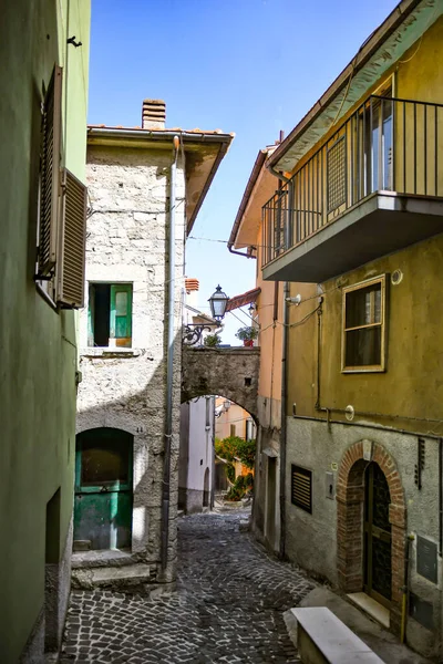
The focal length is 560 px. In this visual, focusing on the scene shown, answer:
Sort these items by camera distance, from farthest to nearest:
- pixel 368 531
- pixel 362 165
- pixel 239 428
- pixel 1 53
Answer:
pixel 239 428
pixel 368 531
pixel 362 165
pixel 1 53

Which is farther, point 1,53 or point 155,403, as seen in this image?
point 155,403

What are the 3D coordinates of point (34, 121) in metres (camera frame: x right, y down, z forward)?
(-1.35, -1.53, 4.07)

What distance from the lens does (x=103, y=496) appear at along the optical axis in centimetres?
980

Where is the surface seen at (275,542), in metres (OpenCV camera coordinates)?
(1.13, 4.43, 11.76)

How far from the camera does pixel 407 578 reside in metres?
6.84

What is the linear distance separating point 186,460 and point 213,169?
453 inches

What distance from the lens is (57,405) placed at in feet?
19.5

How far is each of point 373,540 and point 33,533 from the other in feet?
18.6

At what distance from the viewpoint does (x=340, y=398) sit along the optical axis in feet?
29.9

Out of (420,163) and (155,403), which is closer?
(420,163)

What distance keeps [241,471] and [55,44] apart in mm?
29087

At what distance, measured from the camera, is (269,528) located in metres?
12.5

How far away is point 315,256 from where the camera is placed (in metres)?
8.30

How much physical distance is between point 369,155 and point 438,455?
3.58m

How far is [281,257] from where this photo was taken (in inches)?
355

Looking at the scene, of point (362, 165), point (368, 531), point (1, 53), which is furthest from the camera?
point (368, 531)

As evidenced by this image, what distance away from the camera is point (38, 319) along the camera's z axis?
4395mm

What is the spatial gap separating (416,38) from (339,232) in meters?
2.58

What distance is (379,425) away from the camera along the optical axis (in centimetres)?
777

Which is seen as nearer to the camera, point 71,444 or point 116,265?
point 71,444

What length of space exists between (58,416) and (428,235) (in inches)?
189

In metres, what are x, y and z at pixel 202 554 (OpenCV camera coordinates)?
(-0.41, 4.70, 11.81)
